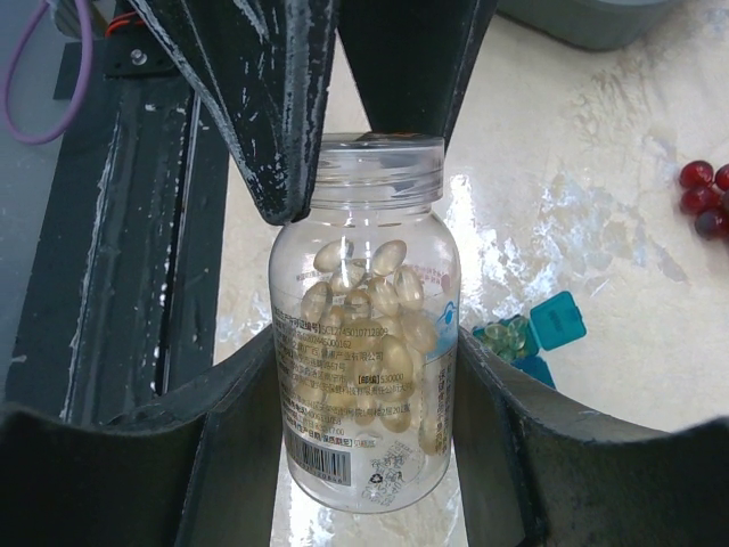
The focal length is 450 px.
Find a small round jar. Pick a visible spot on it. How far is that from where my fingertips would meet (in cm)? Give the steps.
Where the fingertips would meet: pixel (369, 334), depth ≈ 14.9 cm
Small round jar: pixel (366, 272), depth ≈ 9.8 cm
Ahead = object depth - fingertip depth = 9.8 - 14.9 = -5.1 cm
Right of the fingertips ≈ 0.0 cm
Down from the fingertips ≈ -2.0 cm
Distance = √(ahead² + right² + down²) = √((-5.1)² + 0.0² + (-2.0)²) = 5.5 cm
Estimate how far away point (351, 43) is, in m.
0.123
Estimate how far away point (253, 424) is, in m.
0.098
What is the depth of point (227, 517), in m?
0.082
